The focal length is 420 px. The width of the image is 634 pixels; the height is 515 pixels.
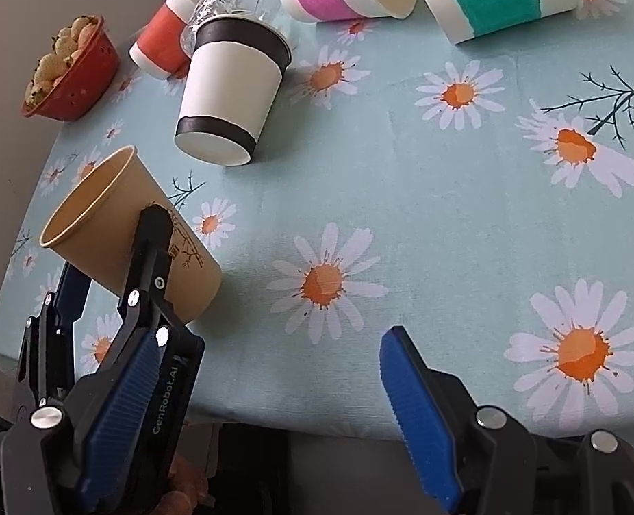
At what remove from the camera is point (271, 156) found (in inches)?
10.87

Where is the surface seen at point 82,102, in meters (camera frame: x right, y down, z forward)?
(-0.314, -0.209, 0.477)

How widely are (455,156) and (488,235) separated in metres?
0.05

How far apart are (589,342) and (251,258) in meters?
0.19

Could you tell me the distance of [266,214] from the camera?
25.8cm

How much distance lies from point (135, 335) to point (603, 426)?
0.17 metres

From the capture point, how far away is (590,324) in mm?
147

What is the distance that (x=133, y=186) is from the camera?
18.0 centimetres

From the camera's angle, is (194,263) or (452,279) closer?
(452,279)

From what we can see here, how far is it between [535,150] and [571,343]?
0.314 ft

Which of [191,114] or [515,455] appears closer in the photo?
[515,455]

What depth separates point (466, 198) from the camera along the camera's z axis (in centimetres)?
19.8

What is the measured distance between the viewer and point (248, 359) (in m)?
0.22

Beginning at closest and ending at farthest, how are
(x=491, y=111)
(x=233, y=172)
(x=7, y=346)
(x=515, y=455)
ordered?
(x=515, y=455) → (x=491, y=111) → (x=233, y=172) → (x=7, y=346)

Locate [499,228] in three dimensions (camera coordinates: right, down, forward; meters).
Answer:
(0.086, -0.012, 0.184)

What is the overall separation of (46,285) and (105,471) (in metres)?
0.39

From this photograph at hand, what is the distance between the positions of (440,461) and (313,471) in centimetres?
58.7

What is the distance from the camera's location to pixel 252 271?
0.807 feet

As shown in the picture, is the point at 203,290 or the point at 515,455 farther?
the point at 203,290

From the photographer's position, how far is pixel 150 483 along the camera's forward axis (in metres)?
0.14

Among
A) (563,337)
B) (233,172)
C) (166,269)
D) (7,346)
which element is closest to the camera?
(563,337)

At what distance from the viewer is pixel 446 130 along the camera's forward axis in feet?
0.71

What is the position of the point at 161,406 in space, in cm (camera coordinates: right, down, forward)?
(-5.6, 5.6, 14.2)
